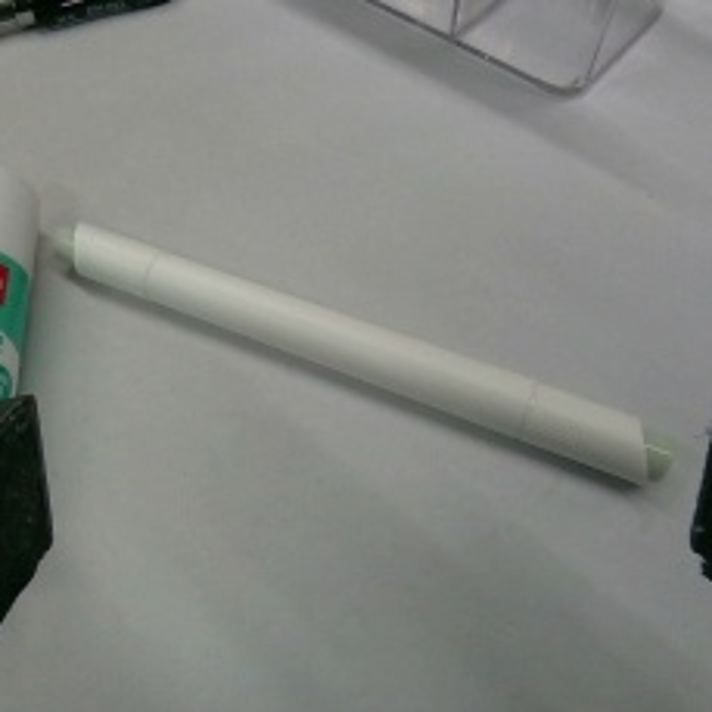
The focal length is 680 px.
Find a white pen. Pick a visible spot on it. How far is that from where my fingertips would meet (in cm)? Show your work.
Where the fingertips would meet: pixel (360, 412), depth ≈ 11.2 cm
White pen: pixel (480, 393), depth ≈ 14.2 cm
Ahead = object depth - fingertip depth = 14.2 - 11.2 = 3.0 cm
Right of the fingertips ≈ 2.8 cm
Down from the fingertips ≈ -0.2 cm
Straight-line distance = √(ahead² + right² + down²) = √(3.0² + 2.8² + (-0.2)²) = 4.1 cm
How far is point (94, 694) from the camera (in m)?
0.12
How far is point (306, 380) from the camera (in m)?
0.15
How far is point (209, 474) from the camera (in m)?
0.14
